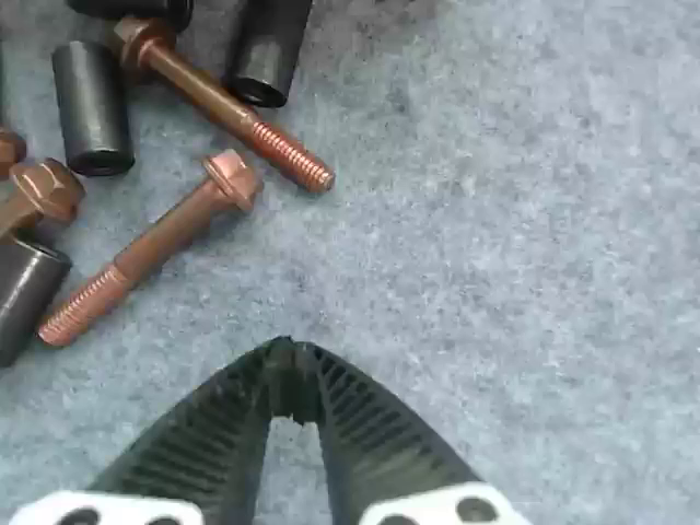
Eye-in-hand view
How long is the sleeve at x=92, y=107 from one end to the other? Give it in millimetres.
about 37 millimetres
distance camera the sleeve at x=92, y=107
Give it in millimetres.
about 134 millimetres
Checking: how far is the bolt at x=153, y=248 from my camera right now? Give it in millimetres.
about 131 millimetres
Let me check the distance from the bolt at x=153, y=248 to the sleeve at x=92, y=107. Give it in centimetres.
about 4.2 centimetres
